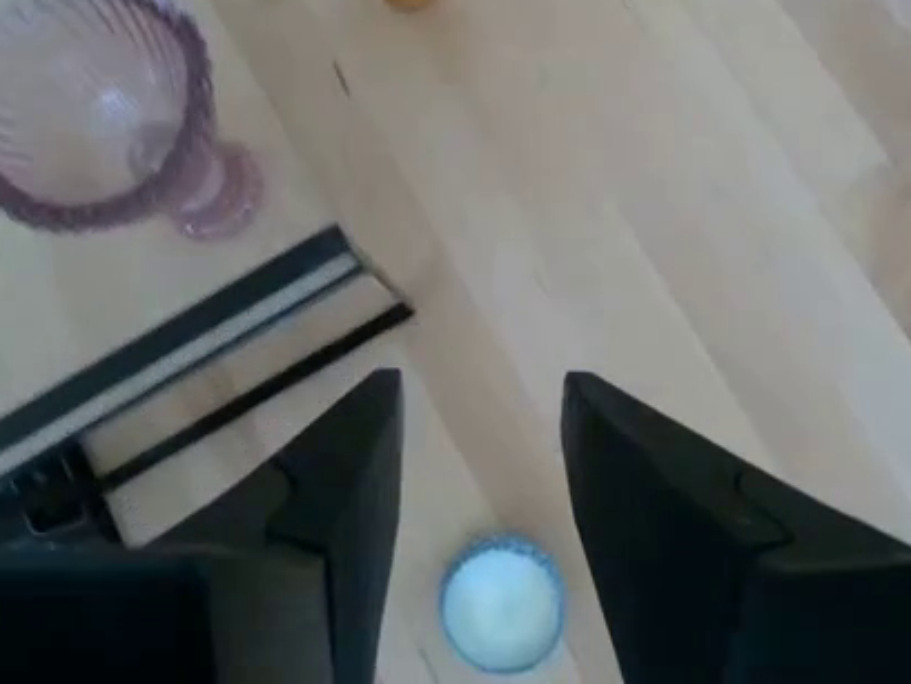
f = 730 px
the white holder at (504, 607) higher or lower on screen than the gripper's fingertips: Lower.
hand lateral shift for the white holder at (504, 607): Right by 2.9 centimeters.
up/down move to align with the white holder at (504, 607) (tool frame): Down by 21.3 centimeters.
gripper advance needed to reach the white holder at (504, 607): 17.4 centimeters.
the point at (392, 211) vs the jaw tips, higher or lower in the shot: Higher.
